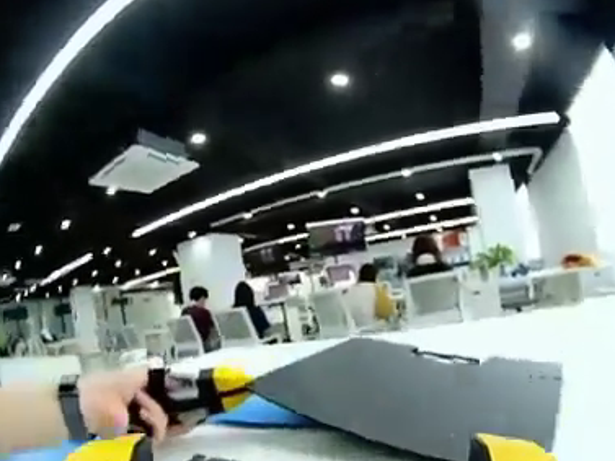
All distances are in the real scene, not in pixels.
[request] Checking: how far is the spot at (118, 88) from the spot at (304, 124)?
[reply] around 220 centimeters
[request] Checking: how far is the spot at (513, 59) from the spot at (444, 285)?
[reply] around 265 centimeters
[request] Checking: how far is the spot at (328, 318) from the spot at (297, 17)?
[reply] around 266 centimeters
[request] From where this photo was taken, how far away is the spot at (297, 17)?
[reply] around 243 centimeters
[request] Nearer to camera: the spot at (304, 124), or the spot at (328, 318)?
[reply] the spot at (328, 318)
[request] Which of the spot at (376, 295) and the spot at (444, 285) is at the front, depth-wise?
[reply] the spot at (444, 285)
